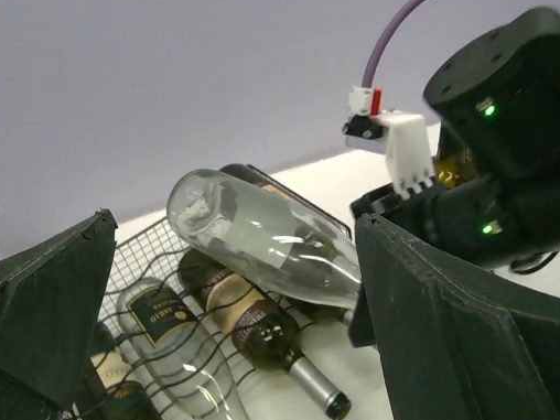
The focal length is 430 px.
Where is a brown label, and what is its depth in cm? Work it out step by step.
Pixel: (160, 312)
Opposite edges: (139, 325), (180, 299)
Apparent span = √((180 - 139)² + (325 - 299)²) = 49 px
Actual span ≈ 5.8 cm
Depth = focal length × actual span / apparent span = 430 × 5.8 / 49 = 50.9 cm
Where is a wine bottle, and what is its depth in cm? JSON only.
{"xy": [111, 399], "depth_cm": 46.0}
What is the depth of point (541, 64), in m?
0.20
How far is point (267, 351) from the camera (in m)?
0.49
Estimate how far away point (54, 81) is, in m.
0.66
